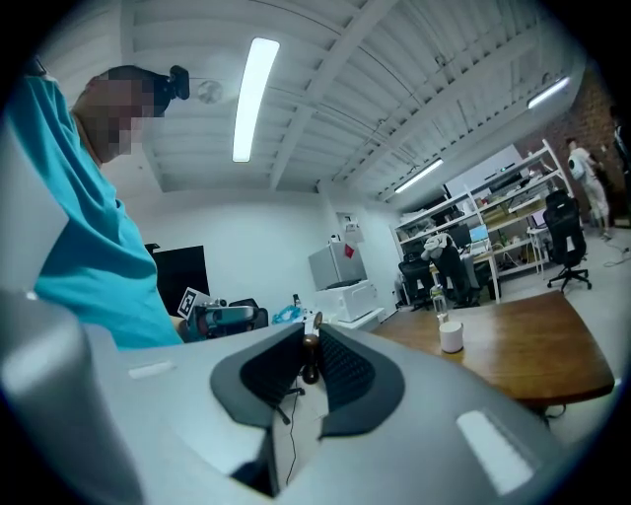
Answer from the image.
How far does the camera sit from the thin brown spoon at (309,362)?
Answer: Around 9.8 centimetres.
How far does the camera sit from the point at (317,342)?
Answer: Around 9.9 centimetres.
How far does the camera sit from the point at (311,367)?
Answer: Around 9.6 centimetres.
